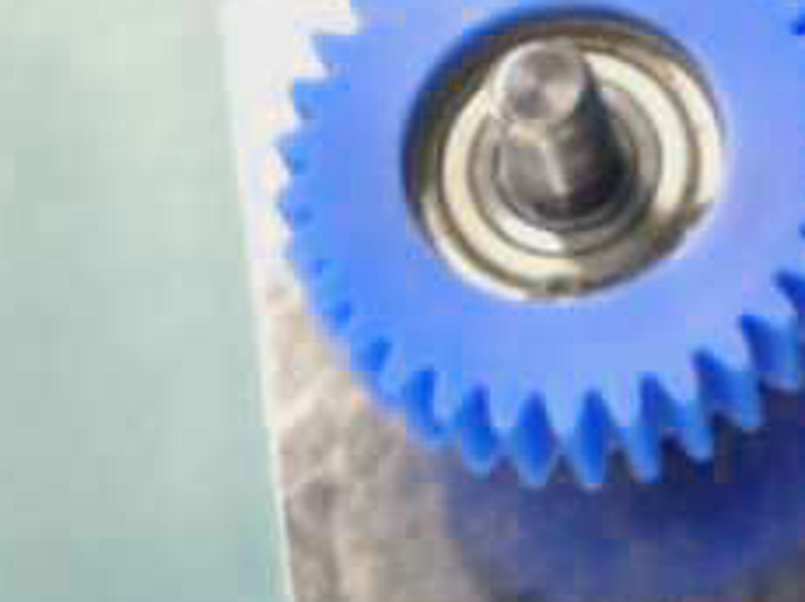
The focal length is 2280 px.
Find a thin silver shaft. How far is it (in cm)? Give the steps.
Location: (565, 159)
Edge pixels: (522, 46), (579, 215)
Size in pixels = sqrt((579 - 522)**2 + (215 - 46)**2) = 178 px
Real size ~ 1.9 cm
Distance = focal length * real size / size in pixels = 2280 * 1.9 / 178 = 24.3 cm
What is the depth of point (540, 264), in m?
0.24
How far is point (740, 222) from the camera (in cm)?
23.4
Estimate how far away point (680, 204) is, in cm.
23.8
